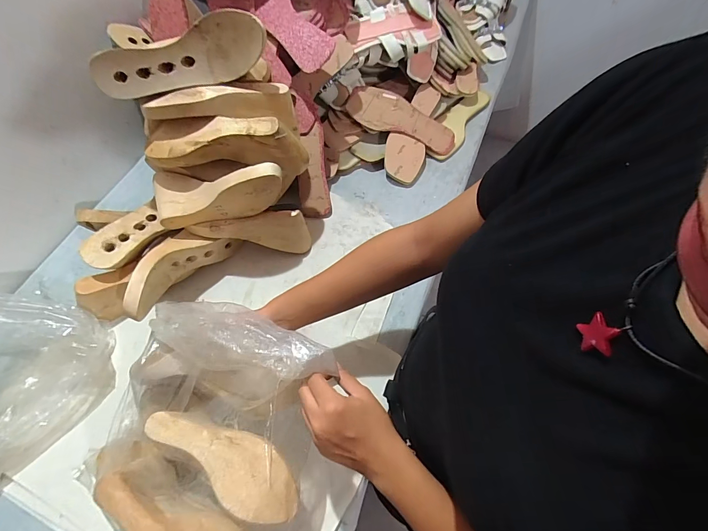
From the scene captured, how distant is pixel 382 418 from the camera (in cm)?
33.6

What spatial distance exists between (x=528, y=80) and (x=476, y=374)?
181.1 centimetres

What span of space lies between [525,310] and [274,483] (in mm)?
348

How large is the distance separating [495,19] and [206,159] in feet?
2.956

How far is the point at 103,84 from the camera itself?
0.473 m

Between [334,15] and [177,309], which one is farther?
[334,15]

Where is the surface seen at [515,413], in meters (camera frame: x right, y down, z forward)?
(0.092, 0.084, 0.197)

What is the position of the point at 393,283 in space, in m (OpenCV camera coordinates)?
(0.050, 0.023, 0.438)

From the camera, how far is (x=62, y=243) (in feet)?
2.183

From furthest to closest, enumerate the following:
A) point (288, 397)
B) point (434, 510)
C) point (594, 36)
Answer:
point (594, 36) > point (288, 397) > point (434, 510)

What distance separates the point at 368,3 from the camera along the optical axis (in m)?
0.714

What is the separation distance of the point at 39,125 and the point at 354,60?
0.555 metres

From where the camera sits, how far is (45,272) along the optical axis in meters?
0.644

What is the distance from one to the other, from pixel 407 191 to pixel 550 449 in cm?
60.5

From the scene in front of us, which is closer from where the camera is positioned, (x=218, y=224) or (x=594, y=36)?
(x=218, y=224)

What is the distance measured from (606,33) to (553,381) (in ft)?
6.577

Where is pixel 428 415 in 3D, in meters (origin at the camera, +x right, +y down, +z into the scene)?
(0.065, 0.131, 0.303)

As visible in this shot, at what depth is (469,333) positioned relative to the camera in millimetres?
232

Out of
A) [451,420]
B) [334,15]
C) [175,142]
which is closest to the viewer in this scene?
[451,420]

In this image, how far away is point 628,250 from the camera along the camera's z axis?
168 mm

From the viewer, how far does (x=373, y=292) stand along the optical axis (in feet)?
1.460

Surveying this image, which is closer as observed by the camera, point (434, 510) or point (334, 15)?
point (434, 510)

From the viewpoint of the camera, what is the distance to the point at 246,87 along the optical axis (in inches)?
20.91
